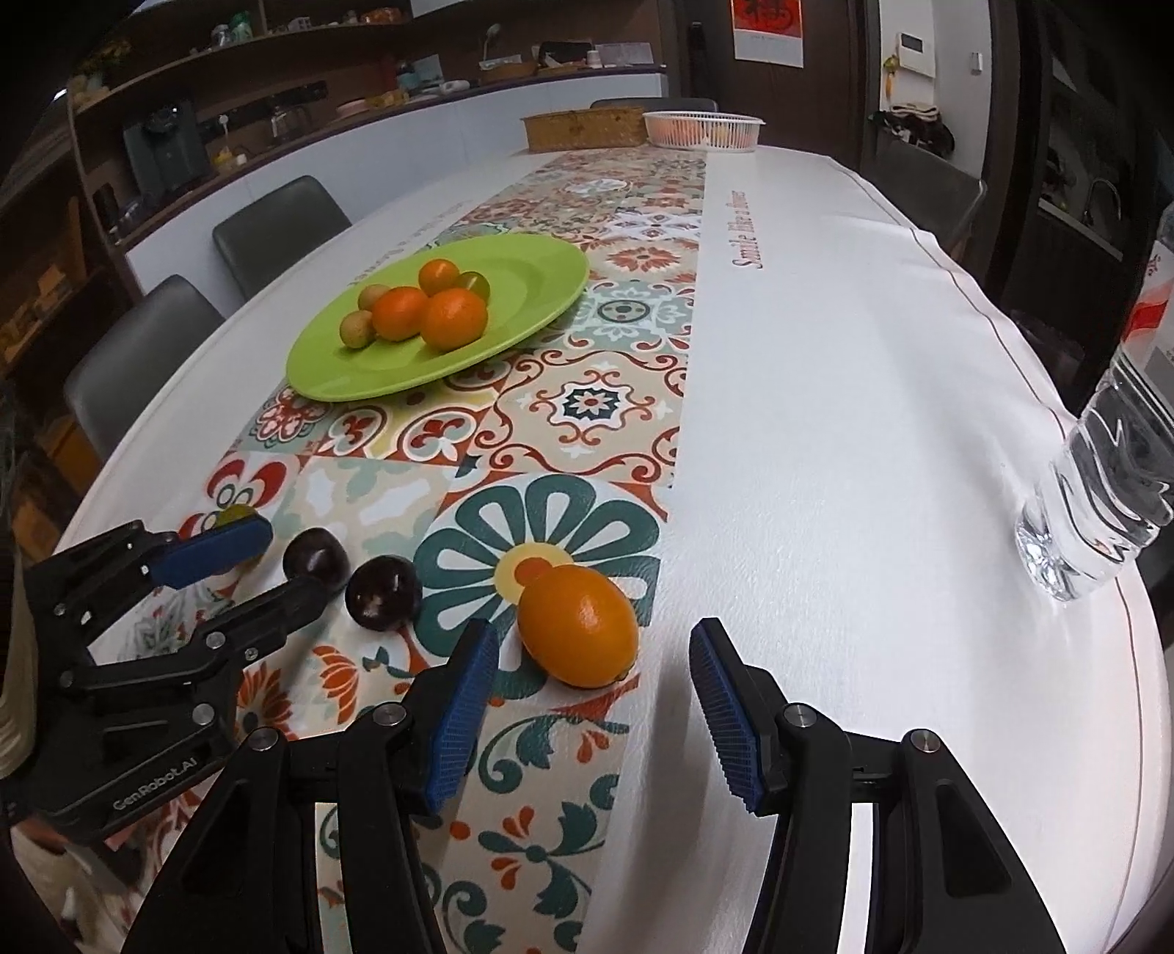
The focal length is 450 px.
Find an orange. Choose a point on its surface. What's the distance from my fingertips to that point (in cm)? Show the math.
Where the fingertips would meet: at (597, 630), depth ≈ 12.9 cm
Orange: at (577, 624), depth ≈ 11.8 cm
Ahead = object depth − fingertip depth = 11.8 − 12.9 = -1.1 cm
Right of the fingertips ≈ -0.6 cm
Down from the fingertips ≈ -0.5 cm
Total distance = √(ahead² + right² + down²) = √((-1.1)² + (-0.6)² + (-0.5)²) = 1.3 cm
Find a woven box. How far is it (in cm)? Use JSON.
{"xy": [601, 127], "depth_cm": 70.7}
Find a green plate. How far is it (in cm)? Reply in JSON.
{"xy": [536, 276], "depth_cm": 28.5}
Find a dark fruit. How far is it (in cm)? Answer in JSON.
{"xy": [385, 594], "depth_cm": 13.5}
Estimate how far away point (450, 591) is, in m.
0.156
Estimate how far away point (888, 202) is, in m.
0.457
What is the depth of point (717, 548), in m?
0.157
